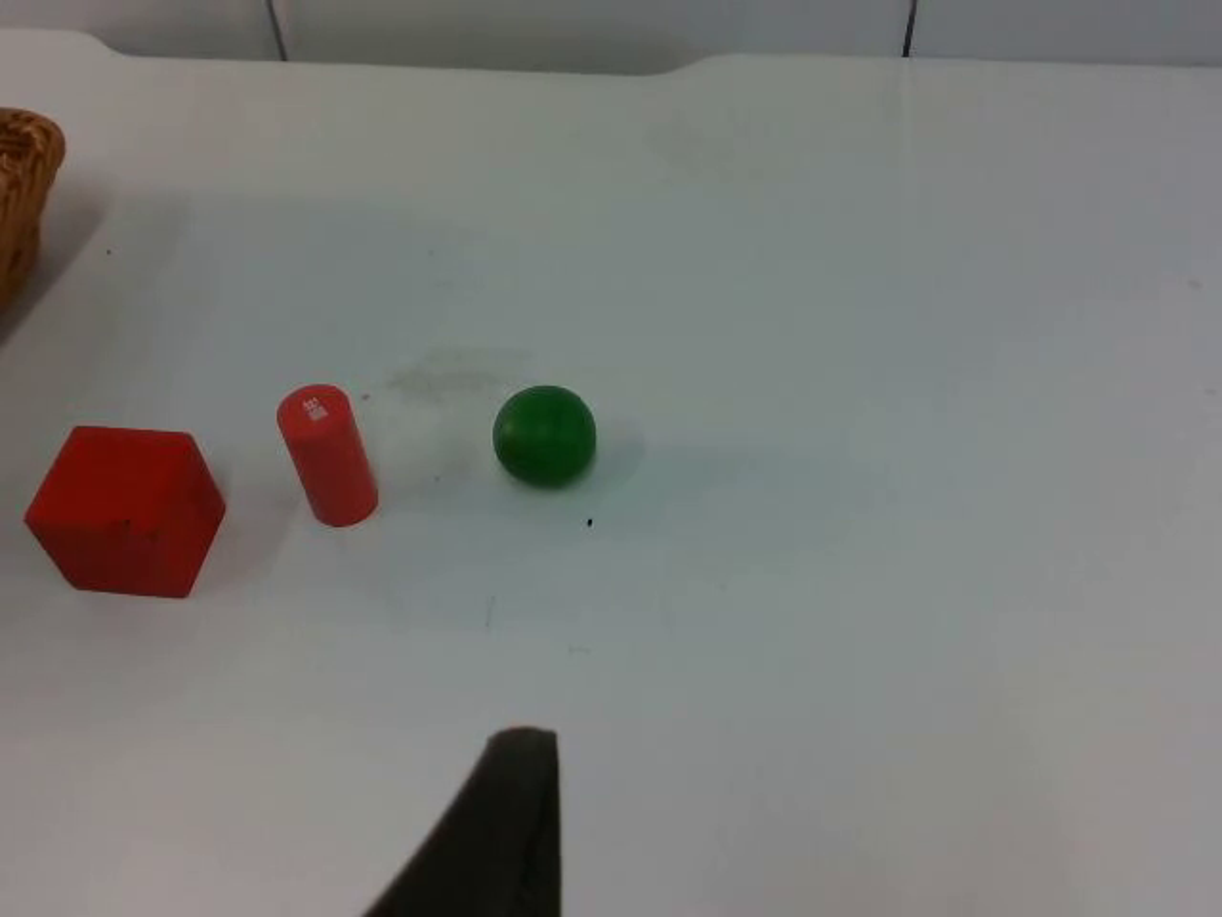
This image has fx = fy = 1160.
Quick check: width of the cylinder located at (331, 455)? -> It measures about 2.8 cm.
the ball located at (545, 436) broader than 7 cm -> no
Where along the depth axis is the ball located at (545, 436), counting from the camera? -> Close to 48.0 cm.
